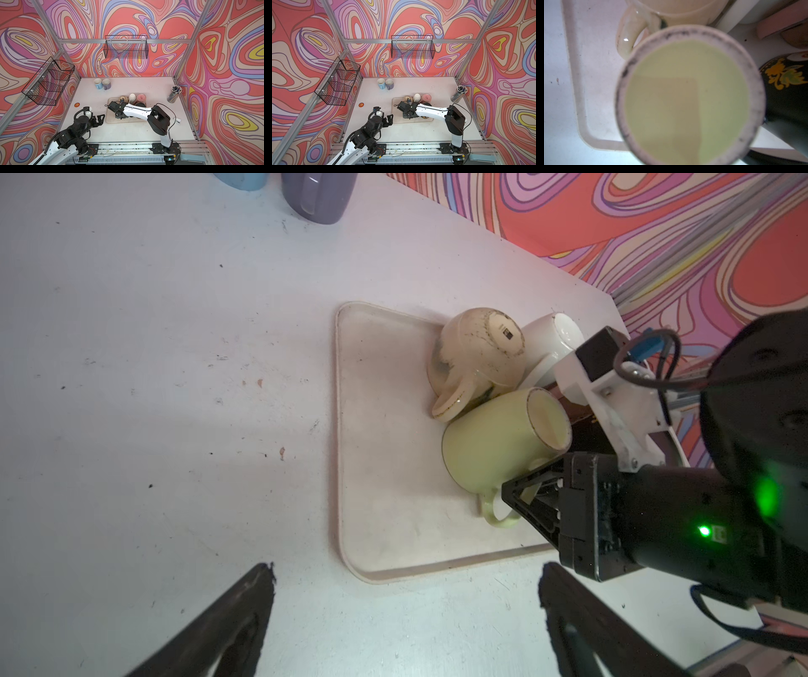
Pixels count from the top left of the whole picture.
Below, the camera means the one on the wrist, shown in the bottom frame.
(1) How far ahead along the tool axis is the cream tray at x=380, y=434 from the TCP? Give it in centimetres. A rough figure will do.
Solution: 18 centimetres
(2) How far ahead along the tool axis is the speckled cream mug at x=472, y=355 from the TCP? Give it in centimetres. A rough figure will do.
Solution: 21 centimetres
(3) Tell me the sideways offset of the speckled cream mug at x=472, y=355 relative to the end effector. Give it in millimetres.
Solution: right: 68 millimetres
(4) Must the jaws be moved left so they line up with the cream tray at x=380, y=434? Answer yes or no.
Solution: yes
